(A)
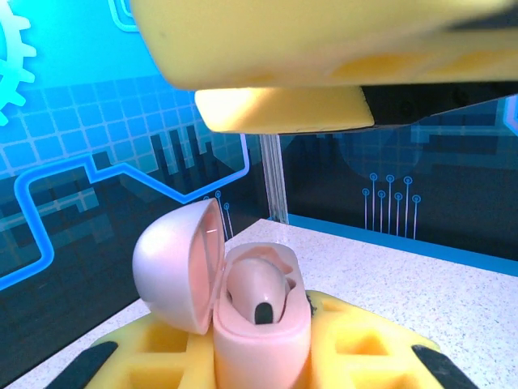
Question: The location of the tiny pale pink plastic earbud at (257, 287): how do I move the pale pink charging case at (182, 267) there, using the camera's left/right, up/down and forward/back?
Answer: 1.3cm right, then 0.5cm down, then 0.4cm forward

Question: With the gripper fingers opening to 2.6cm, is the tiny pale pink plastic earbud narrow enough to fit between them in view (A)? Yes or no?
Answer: Yes

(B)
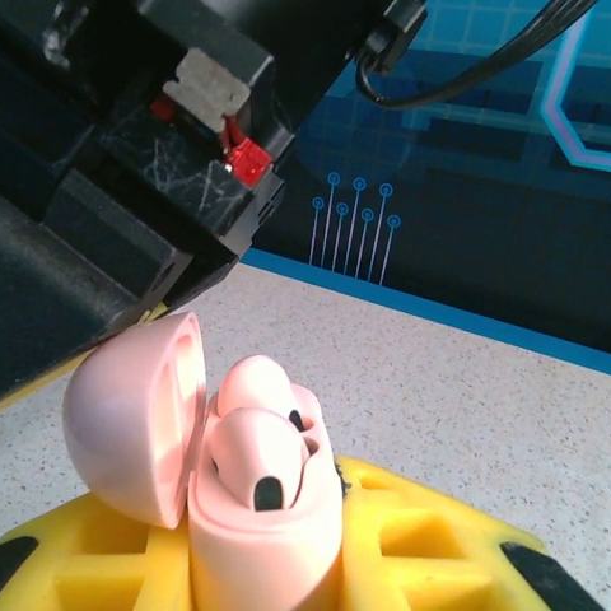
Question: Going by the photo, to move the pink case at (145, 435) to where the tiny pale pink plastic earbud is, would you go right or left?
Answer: Right

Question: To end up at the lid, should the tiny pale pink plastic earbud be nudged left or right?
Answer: Left

